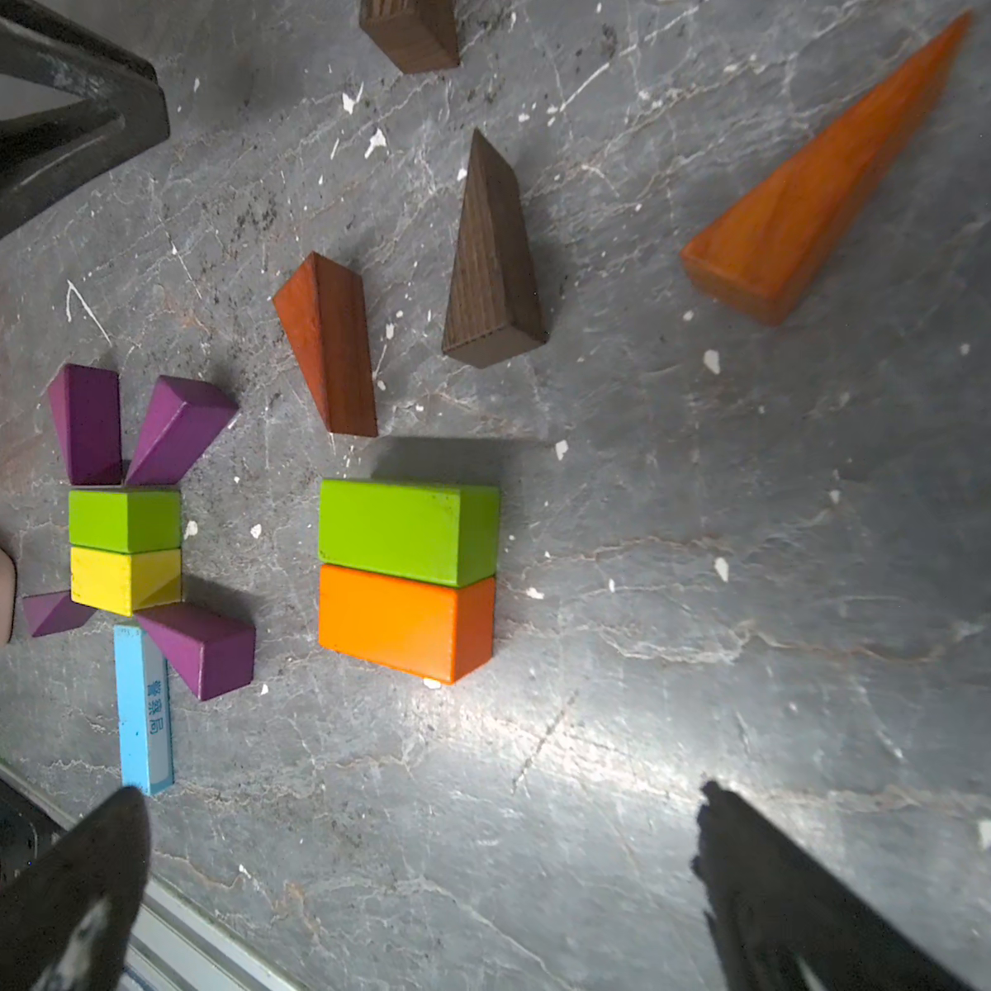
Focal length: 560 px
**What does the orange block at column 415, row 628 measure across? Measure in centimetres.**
2.9

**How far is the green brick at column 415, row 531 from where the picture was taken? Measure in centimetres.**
18.6

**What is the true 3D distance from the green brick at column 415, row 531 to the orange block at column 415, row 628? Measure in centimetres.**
3.0

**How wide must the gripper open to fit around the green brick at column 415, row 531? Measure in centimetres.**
3.0

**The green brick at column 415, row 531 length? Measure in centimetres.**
6.6

